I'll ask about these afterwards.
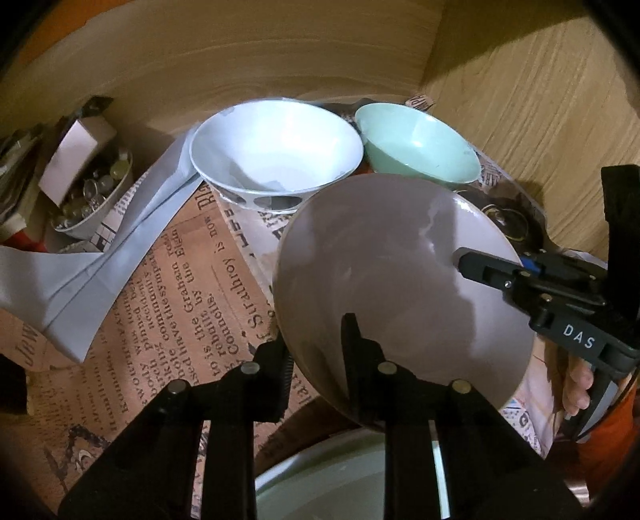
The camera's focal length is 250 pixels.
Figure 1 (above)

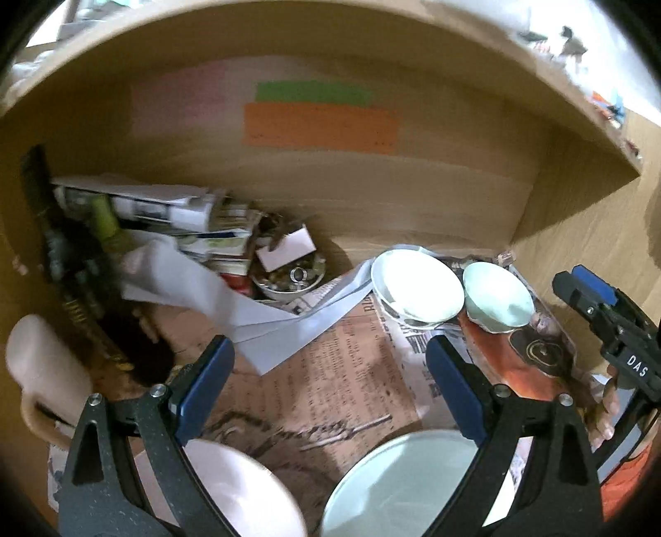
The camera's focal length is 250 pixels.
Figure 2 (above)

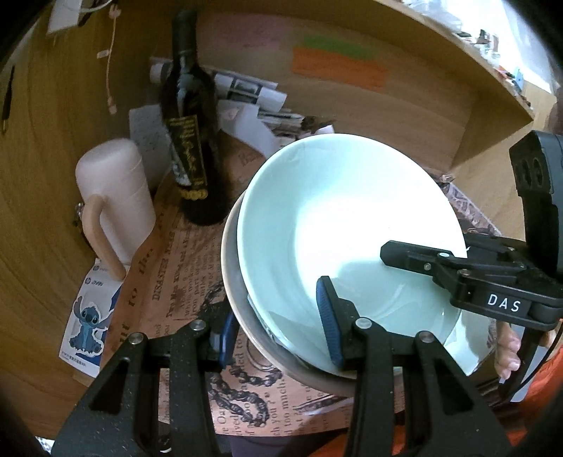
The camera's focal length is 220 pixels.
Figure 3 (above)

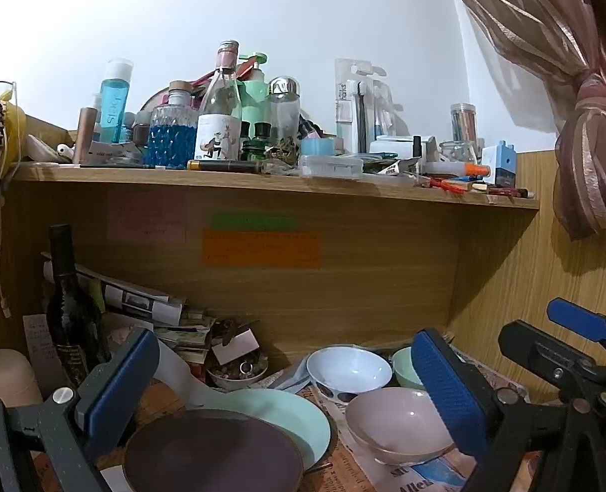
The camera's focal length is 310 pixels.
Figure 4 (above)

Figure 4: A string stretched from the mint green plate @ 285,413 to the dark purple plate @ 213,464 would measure 15.7cm.
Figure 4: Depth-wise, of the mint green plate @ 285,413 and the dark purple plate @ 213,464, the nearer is the dark purple plate.
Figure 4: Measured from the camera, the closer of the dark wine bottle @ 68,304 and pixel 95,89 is the dark wine bottle @ 68,304.
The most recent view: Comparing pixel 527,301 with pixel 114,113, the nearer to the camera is pixel 114,113.
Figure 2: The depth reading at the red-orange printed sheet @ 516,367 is 28.0cm.
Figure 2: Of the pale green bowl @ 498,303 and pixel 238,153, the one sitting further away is the pale green bowl @ 498,303.
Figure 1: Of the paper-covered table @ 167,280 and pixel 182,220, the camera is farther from pixel 182,220.
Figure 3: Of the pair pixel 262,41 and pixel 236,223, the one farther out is pixel 262,41.
